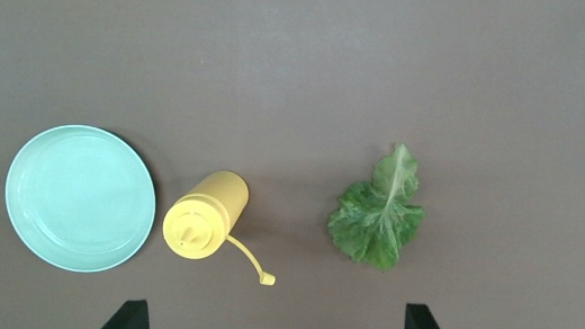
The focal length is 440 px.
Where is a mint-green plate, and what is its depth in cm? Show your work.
Location: (78, 188)
Endpoints: (6, 198), (154, 198)
Span in pixels = 154 − 6 = 148 px
True span ≈ 19.7 cm
Depth = focal length × true span ÷ span in pixels = 440 × 19.7 ÷ 148 = 58.6 cm
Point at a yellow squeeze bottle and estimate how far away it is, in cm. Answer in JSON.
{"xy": [200, 221], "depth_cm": 41.0}
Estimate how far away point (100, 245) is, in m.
0.60
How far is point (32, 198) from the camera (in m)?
0.58
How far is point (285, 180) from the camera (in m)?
0.59
